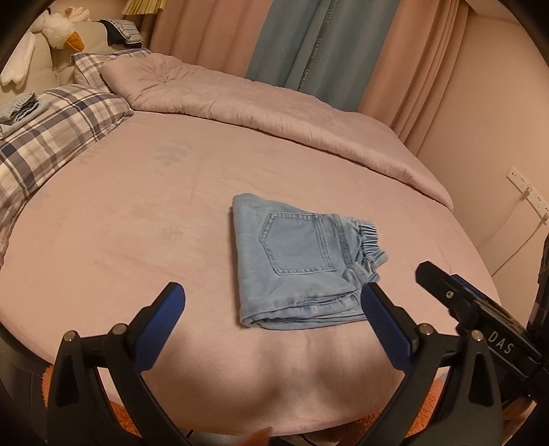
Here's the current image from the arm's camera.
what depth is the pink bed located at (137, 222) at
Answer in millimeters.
I'd say 276 millimeters.

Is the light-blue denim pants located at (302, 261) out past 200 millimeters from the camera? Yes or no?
yes

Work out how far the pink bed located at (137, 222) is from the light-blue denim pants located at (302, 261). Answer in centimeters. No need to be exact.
Best guess: 25 centimeters.

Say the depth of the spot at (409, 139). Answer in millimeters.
The camera is 1442 millimeters from the spot at (409, 139).

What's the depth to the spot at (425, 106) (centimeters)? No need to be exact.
122 centimeters or so.

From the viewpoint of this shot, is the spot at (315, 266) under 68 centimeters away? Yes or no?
yes

